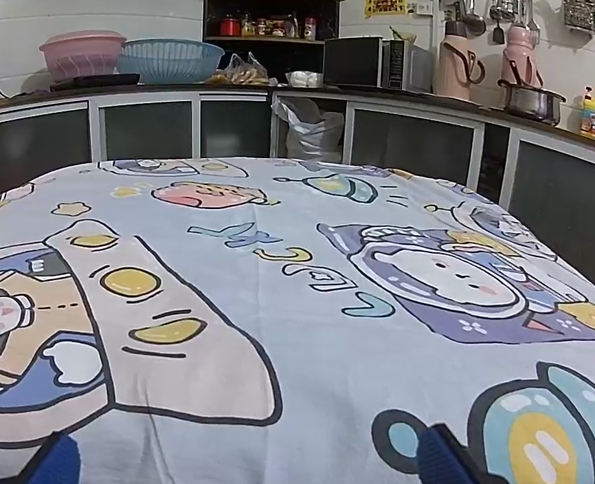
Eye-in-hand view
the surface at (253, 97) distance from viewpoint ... 199 centimeters
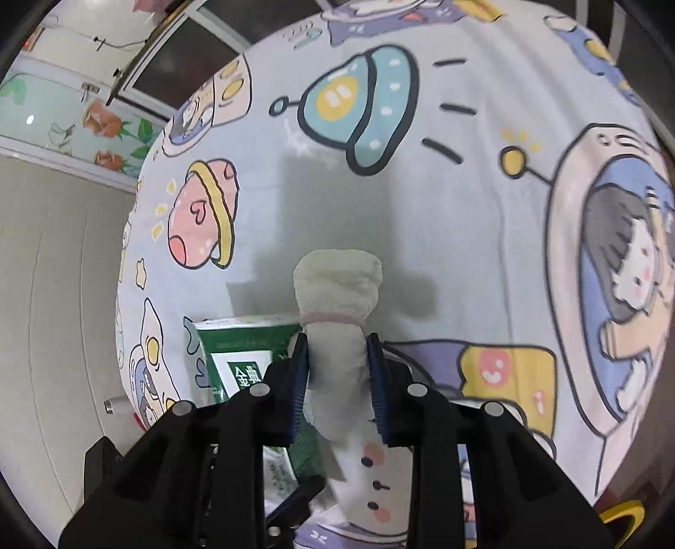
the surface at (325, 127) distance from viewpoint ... 21 centimeters
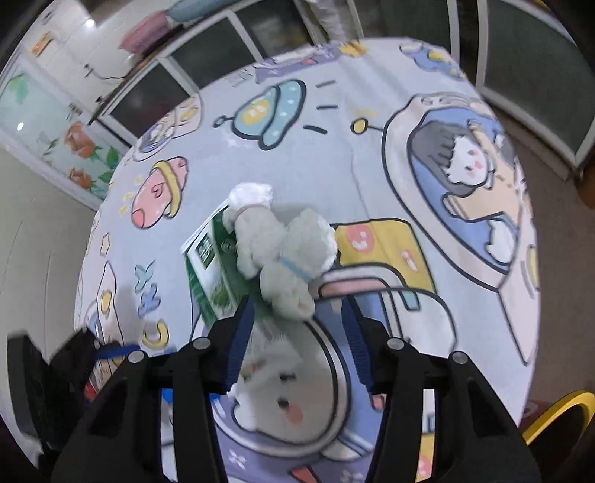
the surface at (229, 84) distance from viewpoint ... 41 centimeters
